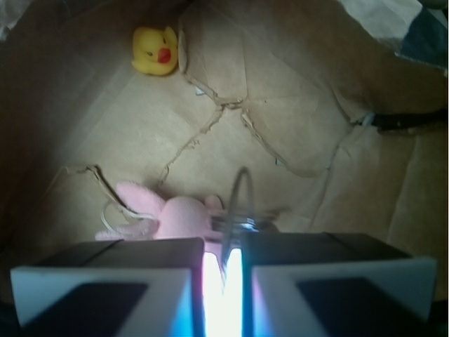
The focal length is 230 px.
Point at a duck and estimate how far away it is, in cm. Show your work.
Position in the image: (156, 51)
Opposite edges: (132, 51), (177, 51)
Apparent span = 177 - 132 = 45 px
Real span: about 3.1 cm
Distance from the camera = focal length * real span / apparent span = 230 * 3.1 / 45 = 15.8 cm
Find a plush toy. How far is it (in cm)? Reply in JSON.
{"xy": [175, 217], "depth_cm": 13.4}
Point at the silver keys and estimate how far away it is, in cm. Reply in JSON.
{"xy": [240, 211], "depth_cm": 17.0}
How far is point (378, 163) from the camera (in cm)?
14.0
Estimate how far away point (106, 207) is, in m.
0.17
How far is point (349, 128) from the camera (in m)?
0.17
